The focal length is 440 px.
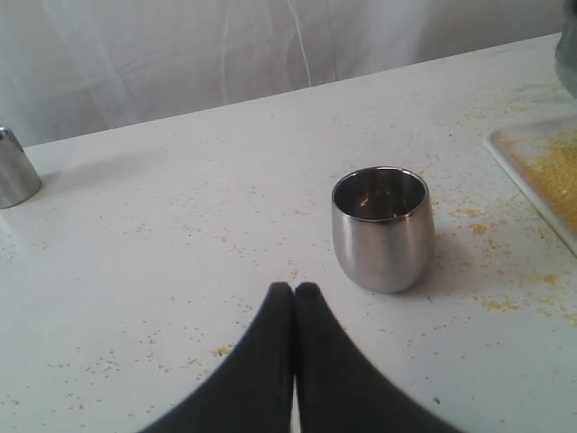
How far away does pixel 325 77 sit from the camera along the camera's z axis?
0.781 metres

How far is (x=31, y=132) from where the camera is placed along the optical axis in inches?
31.20

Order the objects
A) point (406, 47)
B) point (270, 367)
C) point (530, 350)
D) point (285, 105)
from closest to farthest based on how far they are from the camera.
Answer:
point (270, 367), point (530, 350), point (285, 105), point (406, 47)

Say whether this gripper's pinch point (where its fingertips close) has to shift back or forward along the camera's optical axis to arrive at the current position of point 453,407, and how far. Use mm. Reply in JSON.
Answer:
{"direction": "forward", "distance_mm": 125}

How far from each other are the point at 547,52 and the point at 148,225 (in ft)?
1.992

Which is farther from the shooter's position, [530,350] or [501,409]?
[530,350]

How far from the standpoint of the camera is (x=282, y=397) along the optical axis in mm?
68

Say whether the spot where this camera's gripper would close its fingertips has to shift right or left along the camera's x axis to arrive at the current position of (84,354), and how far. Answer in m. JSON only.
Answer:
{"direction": "left", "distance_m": 0.150}

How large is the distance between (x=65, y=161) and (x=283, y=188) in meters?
0.365

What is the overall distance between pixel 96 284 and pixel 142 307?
63mm

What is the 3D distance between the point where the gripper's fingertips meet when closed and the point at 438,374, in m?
0.182

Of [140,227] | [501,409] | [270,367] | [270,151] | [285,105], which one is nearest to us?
[270,367]

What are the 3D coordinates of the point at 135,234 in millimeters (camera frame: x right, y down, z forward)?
(-152, 37, 447)

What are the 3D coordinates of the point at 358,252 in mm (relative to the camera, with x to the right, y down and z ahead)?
(48, 38, 301)

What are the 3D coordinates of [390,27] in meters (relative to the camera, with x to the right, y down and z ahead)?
(0.171, -0.279, 0.738)

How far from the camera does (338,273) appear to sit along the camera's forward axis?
347 mm

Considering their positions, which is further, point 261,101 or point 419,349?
point 261,101

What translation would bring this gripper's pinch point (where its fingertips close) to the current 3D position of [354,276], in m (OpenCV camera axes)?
(0.047, 0.026, 0.200)

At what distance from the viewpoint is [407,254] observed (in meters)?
0.295

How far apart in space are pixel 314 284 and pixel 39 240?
1.013 ft

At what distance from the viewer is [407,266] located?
11.81 inches

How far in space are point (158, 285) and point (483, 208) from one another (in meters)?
0.285

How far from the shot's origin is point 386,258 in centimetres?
29.5

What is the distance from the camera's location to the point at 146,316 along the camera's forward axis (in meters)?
0.347

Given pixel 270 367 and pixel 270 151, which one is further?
pixel 270 151

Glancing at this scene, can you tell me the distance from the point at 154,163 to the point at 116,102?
0.252 m

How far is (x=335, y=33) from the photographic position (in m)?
0.741
